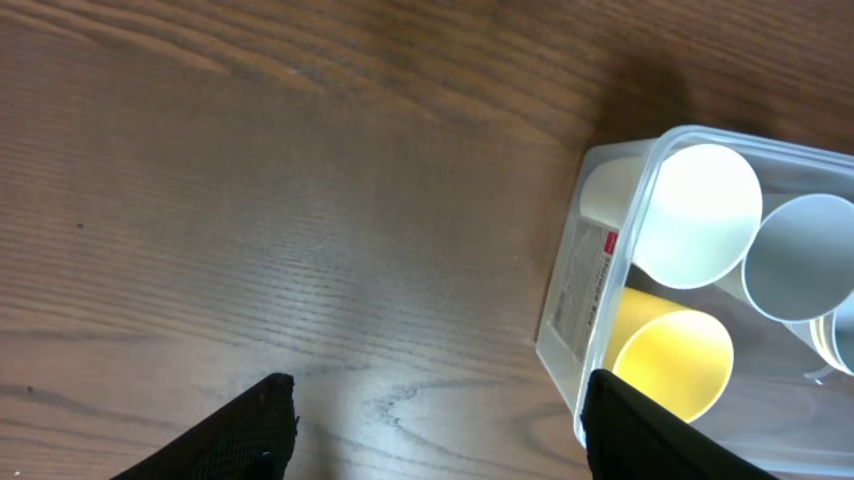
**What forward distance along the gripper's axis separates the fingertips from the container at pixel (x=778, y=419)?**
~204 mm

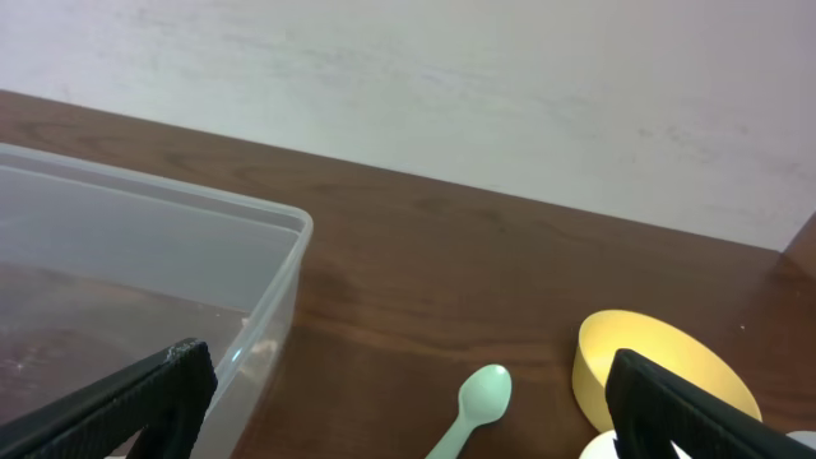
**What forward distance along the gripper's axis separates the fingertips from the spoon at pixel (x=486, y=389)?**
~152 mm

